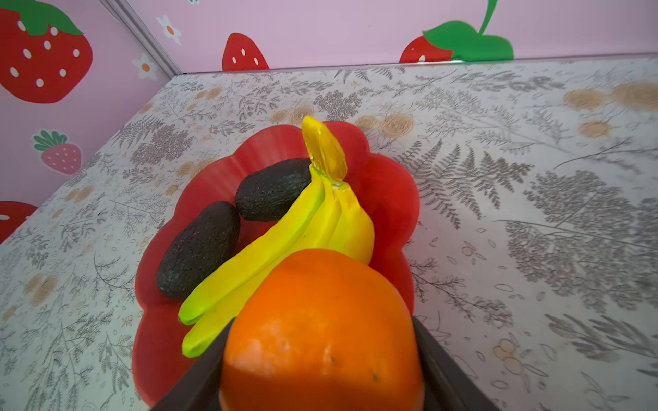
### Tracing a straight line with your finger from the orange at (320, 350) toward the avocado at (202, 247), do you move left or right?
Left

### If a laser pointer's dot moved from the avocado to the orange at (320, 350) on a screen displaying this picture, would it travel right or left?
Right

